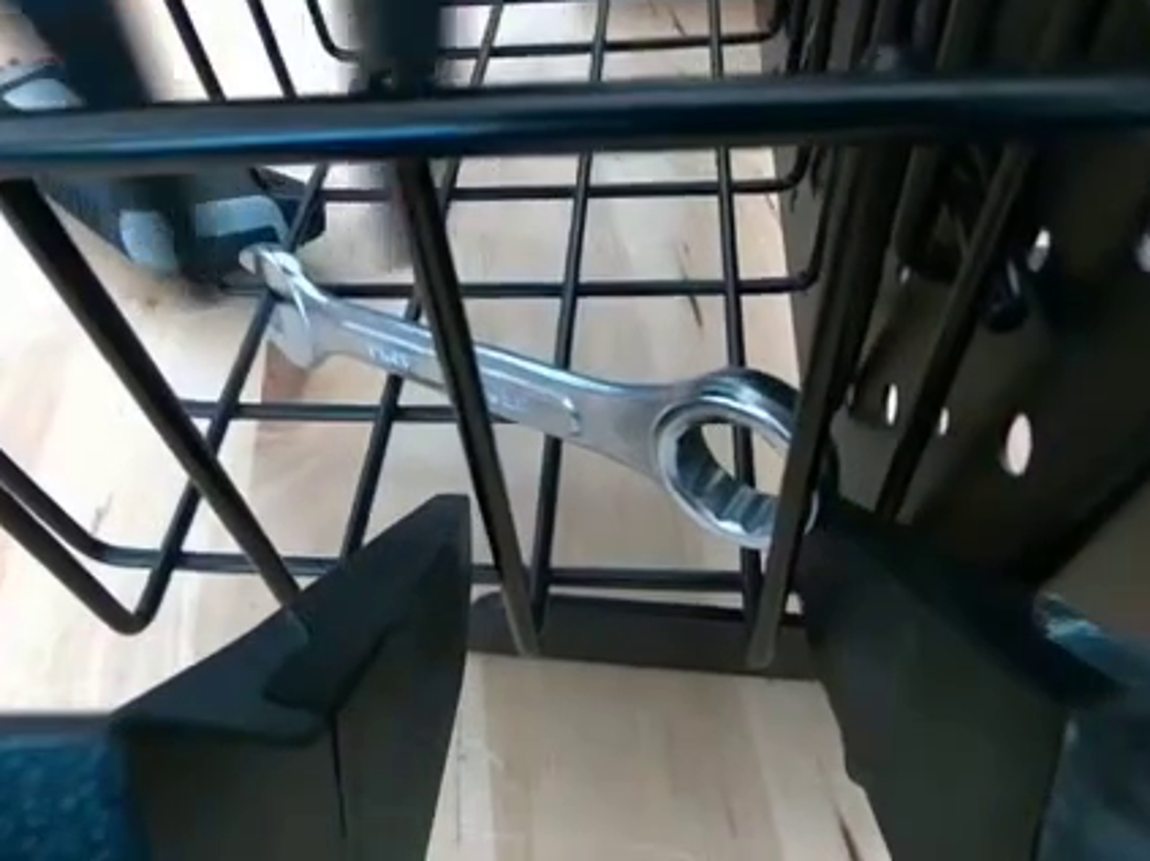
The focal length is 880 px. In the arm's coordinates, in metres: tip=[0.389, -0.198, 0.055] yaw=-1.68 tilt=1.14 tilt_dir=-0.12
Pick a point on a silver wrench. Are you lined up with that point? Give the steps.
Silver wrench: at (539, 400)
Going straight down, the gripper lands at: (601, 724)
Error right in the image ≈ -0.012 m
Error up in the image ≈ 0.018 m
Image right, in the arm's axes = (cos(yaw), sin(yaw)) = (cos(-1.68), sin(-1.68)) = (-0.109, -0.994)
Image up, in the arm's axes = (-sin(yaw), cos(yaw)) = (0.994, -0.109)
Move = error right × image right + error up × image up = -0.012 × (-0.109, -0.994) + 0.018 × (0.994, -0.109) = (0.019, 0.010) m
Goal = tip + move = (0.389, -0.198) + (0.019, 0.010) = (0.408, -0.188) m
Length of the move = √(0.019² + 0.010²) = 0.021 m
Lined up (within 0.02 m)? 0.021 ≥ 0.02, so no
